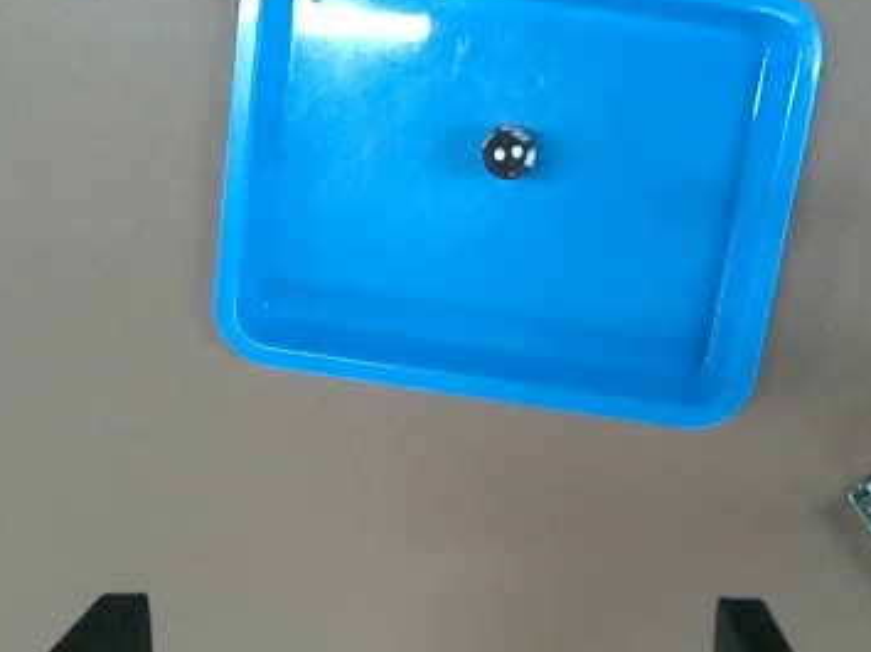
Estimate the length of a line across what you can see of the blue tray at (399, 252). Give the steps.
Actual span ≈ 33.2 cm
Edge pixels: (230, 134), (788, 215)
Span in the image = √((788 − 230)² + (215 − 134)²) = 564 px
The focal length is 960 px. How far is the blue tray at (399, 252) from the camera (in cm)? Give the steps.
Distance = focal length × actual span ÷ span in the image = 960 × 33.2 ÷ 564 = 56.5 cm
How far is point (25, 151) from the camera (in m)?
0.591
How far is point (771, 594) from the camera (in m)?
0.650
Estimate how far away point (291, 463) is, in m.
0.634
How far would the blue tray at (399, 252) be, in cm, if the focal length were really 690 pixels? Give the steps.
Distance = focal length × actual span ÷ span in the image = 690 × 33.2 ÷ 564 = 40.6 cm
